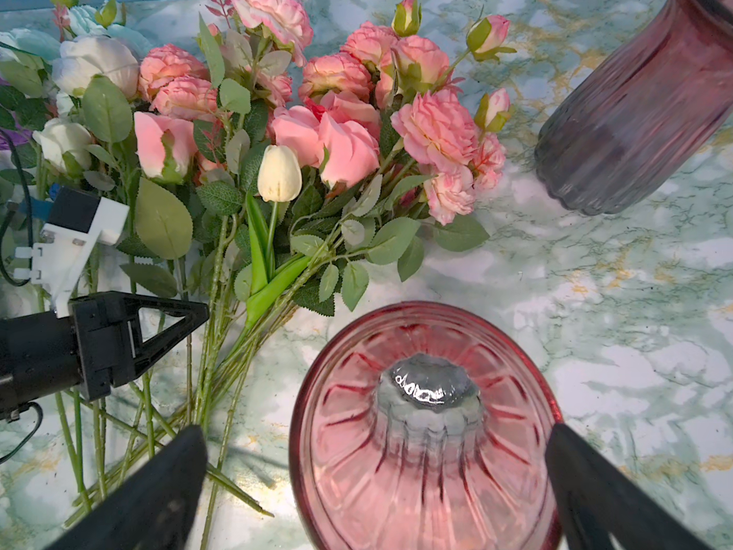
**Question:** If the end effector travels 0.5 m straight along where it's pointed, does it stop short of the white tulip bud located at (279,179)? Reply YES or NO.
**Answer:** NO

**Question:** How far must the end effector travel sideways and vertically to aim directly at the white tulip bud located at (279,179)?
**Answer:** 0.072 m left, 0.007 m up

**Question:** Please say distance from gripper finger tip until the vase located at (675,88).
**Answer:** 0.228 m

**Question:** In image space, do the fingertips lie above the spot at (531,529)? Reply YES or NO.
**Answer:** YES

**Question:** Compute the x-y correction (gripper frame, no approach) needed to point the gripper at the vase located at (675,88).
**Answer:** 0.163 m right, 0.075 m up

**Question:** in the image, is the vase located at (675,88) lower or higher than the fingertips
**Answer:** higher

